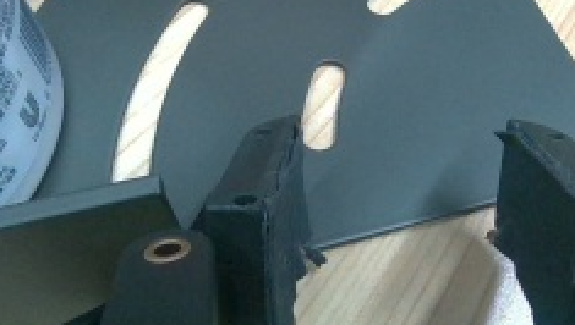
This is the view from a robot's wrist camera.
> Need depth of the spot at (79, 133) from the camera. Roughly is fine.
12 centimeters.
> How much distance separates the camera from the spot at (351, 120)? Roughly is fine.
12 centimeters.
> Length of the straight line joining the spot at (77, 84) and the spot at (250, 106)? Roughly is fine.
4 centimeters.
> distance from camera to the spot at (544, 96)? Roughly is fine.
12 centimeters.
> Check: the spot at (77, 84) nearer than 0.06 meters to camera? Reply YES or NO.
NO.
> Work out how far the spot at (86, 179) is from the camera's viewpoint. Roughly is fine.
12 centimeters.
